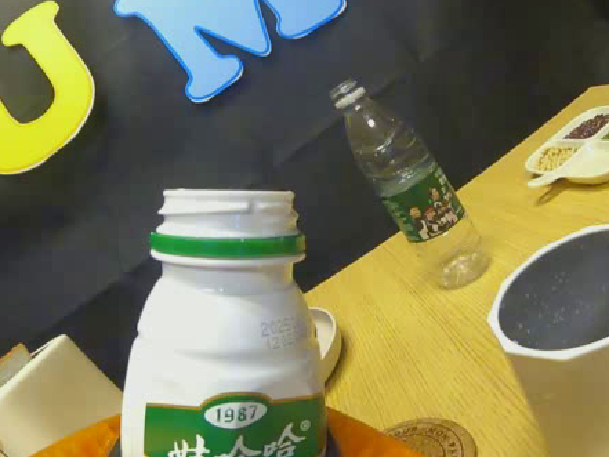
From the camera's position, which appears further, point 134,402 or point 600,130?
point 600,130

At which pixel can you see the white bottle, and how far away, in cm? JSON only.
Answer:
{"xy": [224, 410], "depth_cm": 9.4}

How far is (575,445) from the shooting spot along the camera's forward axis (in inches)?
5.46

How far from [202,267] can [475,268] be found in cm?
34.0

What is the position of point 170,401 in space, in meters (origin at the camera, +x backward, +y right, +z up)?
(-0.095, -0.030, -0.046)

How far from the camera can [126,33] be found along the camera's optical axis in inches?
26.08

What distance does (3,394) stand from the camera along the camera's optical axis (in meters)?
0.336

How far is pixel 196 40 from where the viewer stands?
68.0 centimetres

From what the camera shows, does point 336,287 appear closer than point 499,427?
No

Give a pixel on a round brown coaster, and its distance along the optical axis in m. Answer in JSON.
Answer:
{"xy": [437, 443], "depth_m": 0.230}

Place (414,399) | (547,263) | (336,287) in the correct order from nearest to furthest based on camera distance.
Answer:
(547,263) < (414,399) < (336,287)

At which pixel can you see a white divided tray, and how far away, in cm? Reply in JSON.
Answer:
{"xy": [598, 142], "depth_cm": 41.4}

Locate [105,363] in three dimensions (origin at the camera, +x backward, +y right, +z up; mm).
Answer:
(-722, -349, -281)

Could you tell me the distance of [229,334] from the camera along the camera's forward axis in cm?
10.0

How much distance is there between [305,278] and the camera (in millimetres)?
754

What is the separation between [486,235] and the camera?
46.4 centimetres

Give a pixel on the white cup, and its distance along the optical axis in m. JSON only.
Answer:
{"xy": [598, 348], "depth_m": 0.113}

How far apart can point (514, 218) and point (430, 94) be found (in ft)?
1.236

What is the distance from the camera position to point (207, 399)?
0.094m

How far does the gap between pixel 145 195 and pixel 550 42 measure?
853 millimetres

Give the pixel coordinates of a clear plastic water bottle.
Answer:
(414,189)

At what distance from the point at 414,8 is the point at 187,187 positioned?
54.6 cm
